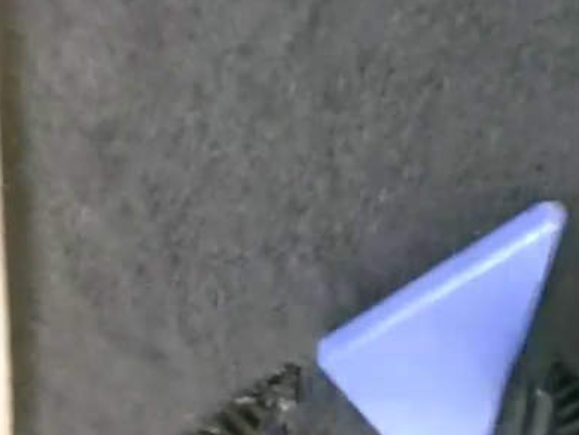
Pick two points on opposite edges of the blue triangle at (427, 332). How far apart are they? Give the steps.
Real size ≈ 2.8 cm
Opposite edges: (365, 311), (516, 363)
Size in pixels = sqrt((516 - 365)^2 + (363 - 311)^2) = 160 px
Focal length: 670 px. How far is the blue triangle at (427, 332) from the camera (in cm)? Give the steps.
Depth = focal length * real size / size in pixels = 670 * 2.8 / 160 = 11.7 cm
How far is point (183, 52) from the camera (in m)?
0.103
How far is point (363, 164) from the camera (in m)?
0.110
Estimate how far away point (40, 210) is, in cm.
11.7
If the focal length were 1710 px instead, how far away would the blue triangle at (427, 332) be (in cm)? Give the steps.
Depth = focal length * real size / size in pixels = 1710 * 2.8 / 160 = 29.9 cm
